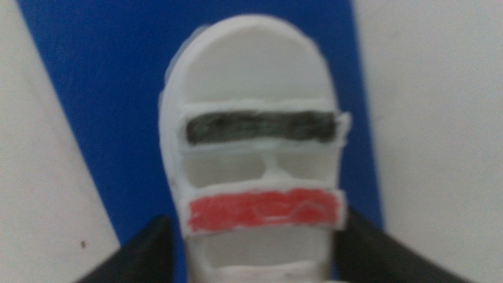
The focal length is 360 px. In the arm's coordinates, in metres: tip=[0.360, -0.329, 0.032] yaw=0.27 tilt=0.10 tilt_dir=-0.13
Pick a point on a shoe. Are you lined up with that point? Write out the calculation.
Shoe: pixel (255, 103)
Where the gripper would land: (263, 234)
Error right in the image ≈ -0.001 m
Error up in the image ≈ 0.045 m
Image right, in the arm's axes = (cos(yaw), sin(yaw)) = (cos(0.27), sin(0.27)) = (0.964, 0.267)
Image up, in the arm's axes = (-sin(yaw), cos(yaw)) = (-0.267, 0.964)
Move = error right · image right + error up · image up = -0.001 · (0.964, 0.267) + 0.045 · (-0.267, 0.964) = (-0.013, 0.043) m
Goal = tip + move = (0.360, -0.329) + (-0.013, 0.043) = (0.347, -0.286) m
Length of the move = √((-0.013)² + 0.043²) = 0.045 m
Lined up (within 0.02 m)? 0.045 ≥ 0.02, so no
